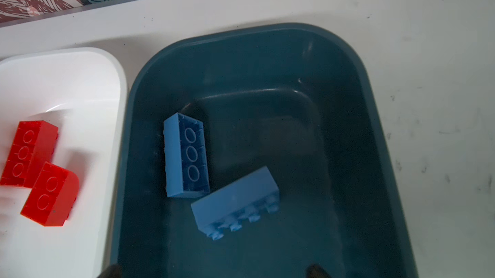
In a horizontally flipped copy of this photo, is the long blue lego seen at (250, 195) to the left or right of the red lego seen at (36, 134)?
Left
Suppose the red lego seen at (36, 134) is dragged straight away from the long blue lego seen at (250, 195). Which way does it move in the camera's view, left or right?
Left
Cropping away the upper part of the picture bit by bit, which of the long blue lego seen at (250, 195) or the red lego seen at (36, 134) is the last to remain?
The long blue lego
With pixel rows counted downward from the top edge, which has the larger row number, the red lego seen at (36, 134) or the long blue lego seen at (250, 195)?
The long blue lego
